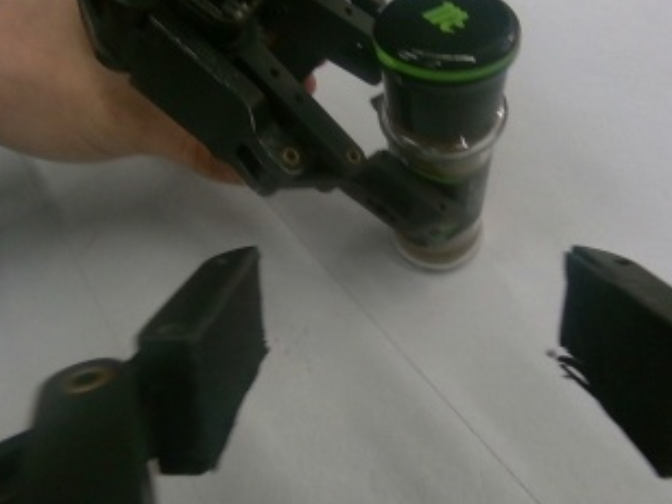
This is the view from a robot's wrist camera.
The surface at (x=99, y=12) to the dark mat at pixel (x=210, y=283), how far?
no dark mat in view
How long would a straight line from the surface at (x=175, y=343) to the black lid at pixel (x=446, y=33) be?
104 millimetres
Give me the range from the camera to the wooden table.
not in the image
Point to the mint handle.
not in the image
